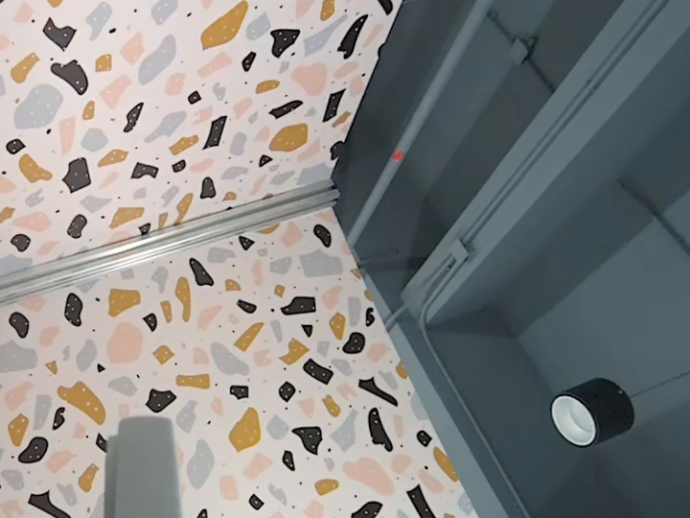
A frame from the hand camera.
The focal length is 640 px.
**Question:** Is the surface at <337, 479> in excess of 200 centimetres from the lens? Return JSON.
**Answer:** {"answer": false}

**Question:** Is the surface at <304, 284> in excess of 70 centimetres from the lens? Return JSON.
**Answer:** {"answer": true}

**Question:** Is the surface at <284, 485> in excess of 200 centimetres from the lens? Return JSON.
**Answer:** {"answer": false}

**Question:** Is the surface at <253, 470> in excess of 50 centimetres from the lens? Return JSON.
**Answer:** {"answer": true}

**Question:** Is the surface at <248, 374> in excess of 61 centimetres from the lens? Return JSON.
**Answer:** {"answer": true}

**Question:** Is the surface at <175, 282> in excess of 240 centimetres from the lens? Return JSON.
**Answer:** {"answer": false}

